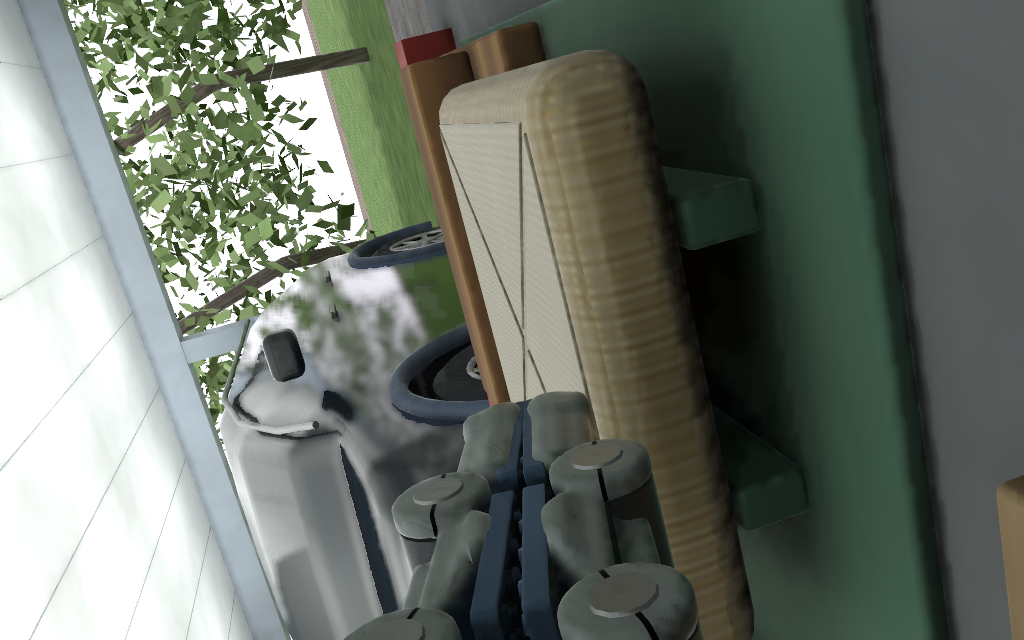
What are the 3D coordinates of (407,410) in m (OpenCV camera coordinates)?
(-0.297, 0.257, 2.625)

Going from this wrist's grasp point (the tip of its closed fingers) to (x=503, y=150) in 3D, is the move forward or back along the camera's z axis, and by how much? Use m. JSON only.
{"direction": "forward", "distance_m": 0.052}

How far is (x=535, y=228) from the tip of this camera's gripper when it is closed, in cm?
6.8

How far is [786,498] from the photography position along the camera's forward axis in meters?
0.22

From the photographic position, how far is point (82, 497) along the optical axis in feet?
15.43

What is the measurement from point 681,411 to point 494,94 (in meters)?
0.09

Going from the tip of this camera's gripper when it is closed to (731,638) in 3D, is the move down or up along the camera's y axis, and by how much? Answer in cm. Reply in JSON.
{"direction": "down", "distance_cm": 4.4}

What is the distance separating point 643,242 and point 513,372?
12.7cm

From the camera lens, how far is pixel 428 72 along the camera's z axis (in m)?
0.38

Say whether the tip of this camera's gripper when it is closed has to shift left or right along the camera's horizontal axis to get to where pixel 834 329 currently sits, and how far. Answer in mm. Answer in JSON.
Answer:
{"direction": "right", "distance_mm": 60}

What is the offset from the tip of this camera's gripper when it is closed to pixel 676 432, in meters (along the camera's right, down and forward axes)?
(0.032, -0.007, 0.037)

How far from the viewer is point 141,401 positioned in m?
6.37

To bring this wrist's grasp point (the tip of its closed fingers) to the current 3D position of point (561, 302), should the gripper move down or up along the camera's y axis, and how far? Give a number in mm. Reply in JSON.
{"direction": "up", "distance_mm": 35}

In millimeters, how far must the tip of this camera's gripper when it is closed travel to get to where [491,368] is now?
249

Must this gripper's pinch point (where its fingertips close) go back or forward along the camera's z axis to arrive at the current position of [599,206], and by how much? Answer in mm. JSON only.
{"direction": "forward", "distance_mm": 23}

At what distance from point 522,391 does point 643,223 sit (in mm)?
123

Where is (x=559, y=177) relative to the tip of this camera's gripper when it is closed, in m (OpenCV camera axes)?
(0.005, -0.061, 0.023)

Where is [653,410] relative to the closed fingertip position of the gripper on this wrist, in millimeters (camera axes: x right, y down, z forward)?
(26, -12, 35)

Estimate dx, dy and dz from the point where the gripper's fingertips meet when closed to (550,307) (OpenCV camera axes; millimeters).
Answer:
(4, -35, 52)

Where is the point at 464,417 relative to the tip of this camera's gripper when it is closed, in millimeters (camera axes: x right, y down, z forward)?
(-132, 229, 2304)
